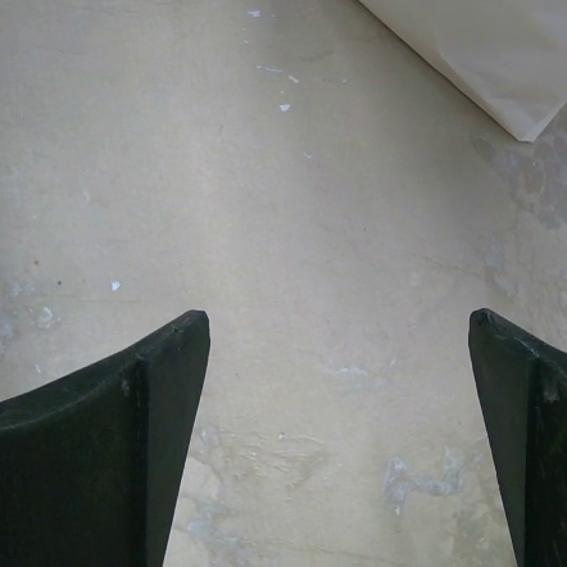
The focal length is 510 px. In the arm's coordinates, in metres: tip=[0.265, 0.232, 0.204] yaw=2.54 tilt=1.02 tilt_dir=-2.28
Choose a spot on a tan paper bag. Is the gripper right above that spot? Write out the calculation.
Tan paper bag: at (517, 25)
Going straight down, the gripper lands at: (288, 323)
Error right in the image ≈ 0.114 m
Error up in the image ≈ 0.161 m
Image right, in the arm's axes = (cos(yaw), sin(yaw)) = (cos(2.54), sin(2.54)) = (-0.824, 0.566)
Image up, in the arm's axes = (-sin(yaw), cos(yaw)) = (-0.566, -0.824)
Move = error right × image right + error up × image up = 0.114 × (-0.824, 0.566) + 0.161 × (-0.566, -0.824) = (-0.185, -0.068) m
New position = tip + move = (0.265, 0.232) + (-0.185, -0.068) = (0.080, 0.164) m
Distance to move = √((-0.185)² + (-0.068)²) = 0.197 m
Lined up (within 0.02 m)? 0.197 ≥ 0.02, so no
